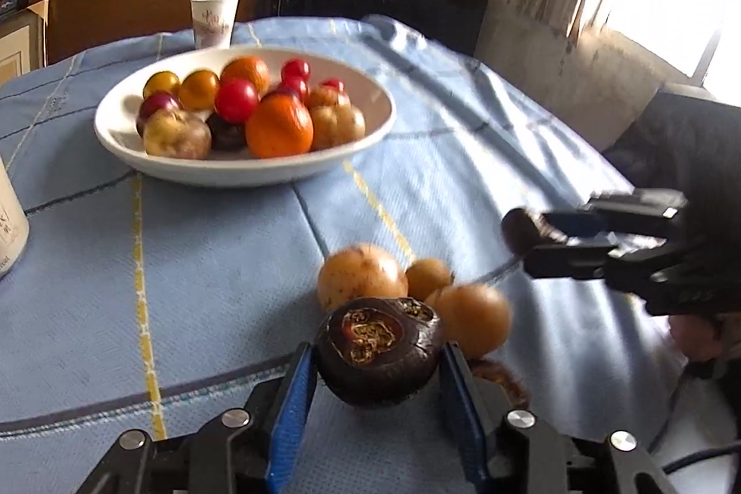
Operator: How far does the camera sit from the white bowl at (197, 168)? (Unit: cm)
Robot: 17.5cm
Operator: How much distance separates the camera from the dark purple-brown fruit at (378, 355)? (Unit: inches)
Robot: 4.3in
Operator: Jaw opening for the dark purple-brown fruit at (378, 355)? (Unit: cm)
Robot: 4.1cm
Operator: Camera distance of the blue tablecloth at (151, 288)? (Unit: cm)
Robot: 16.2cm
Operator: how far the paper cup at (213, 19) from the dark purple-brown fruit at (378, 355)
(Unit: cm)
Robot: 50.0cm
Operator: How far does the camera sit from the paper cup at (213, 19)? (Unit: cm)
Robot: 36.4cm
